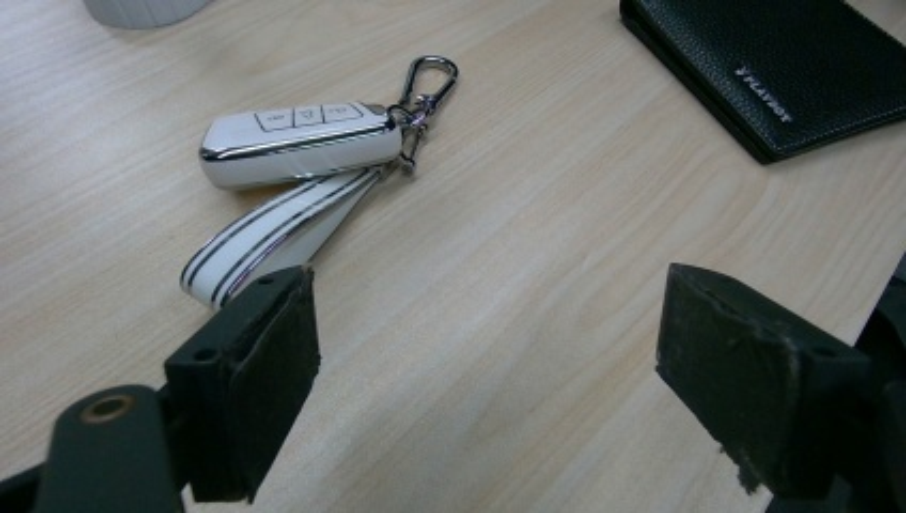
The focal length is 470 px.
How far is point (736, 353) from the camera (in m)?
0.073
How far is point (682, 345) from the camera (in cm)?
8.8
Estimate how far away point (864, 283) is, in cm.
16.1
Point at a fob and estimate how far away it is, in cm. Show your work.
Position in the image: (285, 144)
Endpoints: (202, 156), (398, 128)
Span in the image = sqrt((398 - 202)^2 + (156 - 128)^2) = 198 px
Real span: about 6.5 cm
Depth = focal length * real span / span in the image = 470 * 6.5 / 198 = 15.4 cm
